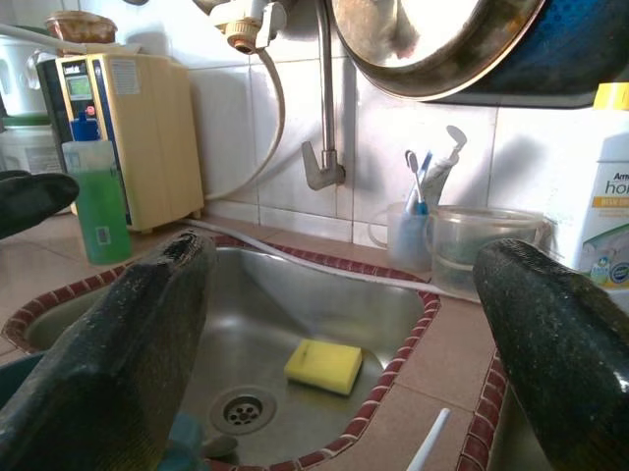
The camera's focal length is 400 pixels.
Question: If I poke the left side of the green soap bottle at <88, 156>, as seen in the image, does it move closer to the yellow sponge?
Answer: yes

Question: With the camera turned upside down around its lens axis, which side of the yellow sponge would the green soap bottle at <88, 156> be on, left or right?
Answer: right

